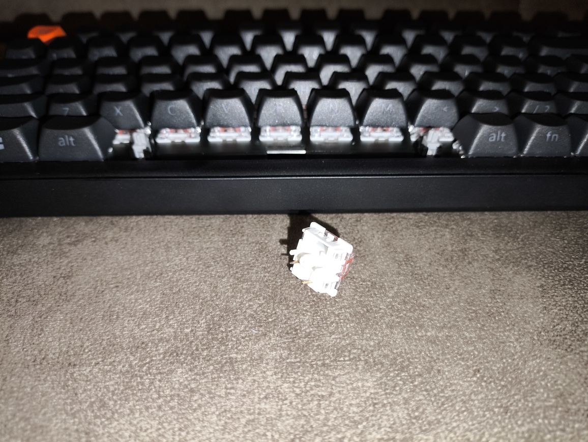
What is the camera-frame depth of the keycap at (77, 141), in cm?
14.1
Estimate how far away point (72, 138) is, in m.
0.136
